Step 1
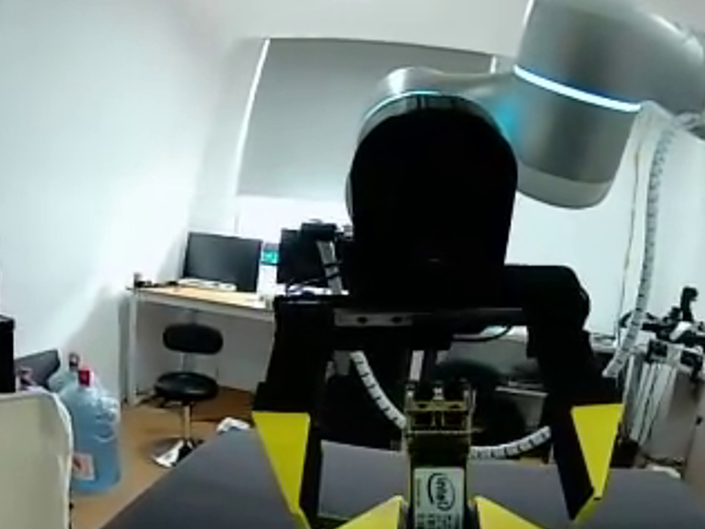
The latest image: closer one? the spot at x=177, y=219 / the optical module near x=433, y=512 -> optical module near x=433, y=512
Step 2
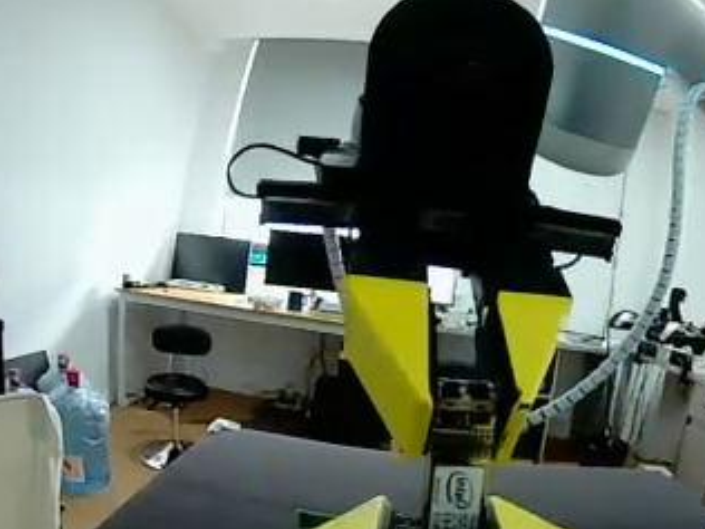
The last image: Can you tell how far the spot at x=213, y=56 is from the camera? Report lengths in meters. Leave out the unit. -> 3.26
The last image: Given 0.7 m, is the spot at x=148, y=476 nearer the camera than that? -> No.
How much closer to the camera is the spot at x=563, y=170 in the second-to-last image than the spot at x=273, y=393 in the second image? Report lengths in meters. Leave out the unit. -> 2.78
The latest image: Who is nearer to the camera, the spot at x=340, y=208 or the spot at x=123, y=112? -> spot at x=340, y=208
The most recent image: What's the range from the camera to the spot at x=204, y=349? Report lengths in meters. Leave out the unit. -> 2.22
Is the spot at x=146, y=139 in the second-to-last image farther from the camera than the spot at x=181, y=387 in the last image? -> Yes.
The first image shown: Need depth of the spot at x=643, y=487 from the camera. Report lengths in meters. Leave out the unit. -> 0.50
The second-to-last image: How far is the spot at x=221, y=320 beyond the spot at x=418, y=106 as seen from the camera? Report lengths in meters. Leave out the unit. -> 2.99
